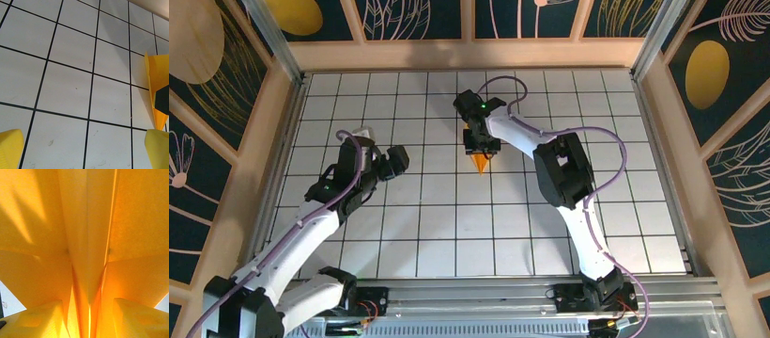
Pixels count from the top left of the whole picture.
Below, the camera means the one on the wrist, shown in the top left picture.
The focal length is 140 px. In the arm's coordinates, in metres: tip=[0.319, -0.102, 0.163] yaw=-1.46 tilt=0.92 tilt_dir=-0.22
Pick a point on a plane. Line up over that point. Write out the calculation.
Plane: pixel (158, 76)
Going straight down, the gripper lands at: (46, 139)
Error right in the picture ≈ 0.266 m
Error up in the picture ≈ 0.155 m
Picture right, in the arm's axes = (cos(yaw), sin(yaw)) = (cos(-1.46), sin(-1.46)) = (0.111, -0.994)
Picture up, in the arm's axes = (-sin(yaw), cos(yaw)) = (0.994, 0.111)
Move = error right × picture right + error up × picture up = 0.266 × (0.111, -0.994) + 0.155 × (0.994, 0.111) = (0.184, -0.247) m
Goal = tip + move = (0.319, -0.102) + (0.184, -0.247) = (0.503, -0.349) m
Length of the move = √(0.184² + (-0.247)²) = 0.308 m
Lined up to begin with (within 0.02 m)? 0.308 ≥ 0.02, so no
